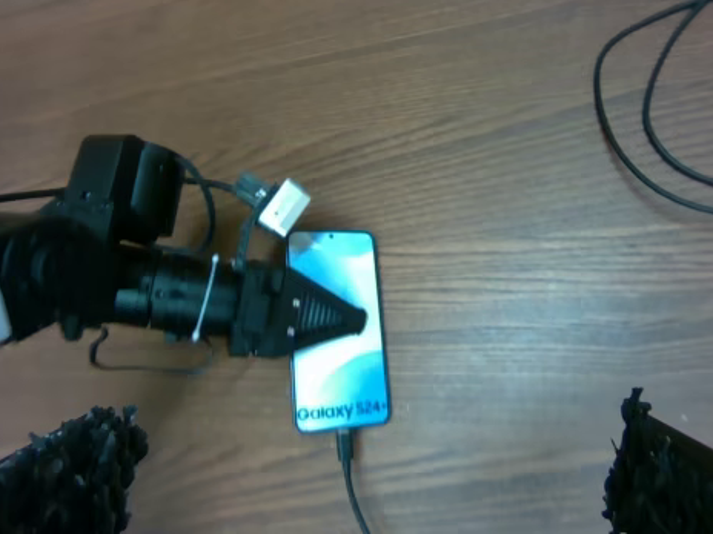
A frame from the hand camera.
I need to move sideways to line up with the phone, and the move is 0.031 m to the left.
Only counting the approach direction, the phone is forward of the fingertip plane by 0.232 m.
